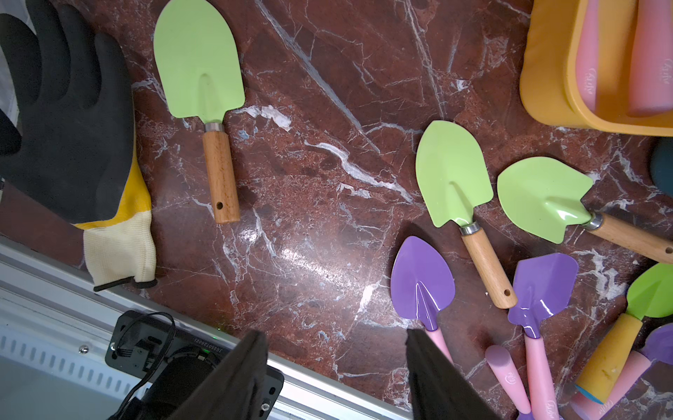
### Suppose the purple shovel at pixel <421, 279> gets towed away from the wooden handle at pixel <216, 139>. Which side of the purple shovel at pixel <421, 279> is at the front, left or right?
right

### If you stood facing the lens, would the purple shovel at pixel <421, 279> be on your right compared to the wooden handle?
no

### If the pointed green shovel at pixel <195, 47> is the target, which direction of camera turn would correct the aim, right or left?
left

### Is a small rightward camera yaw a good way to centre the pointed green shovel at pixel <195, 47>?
no

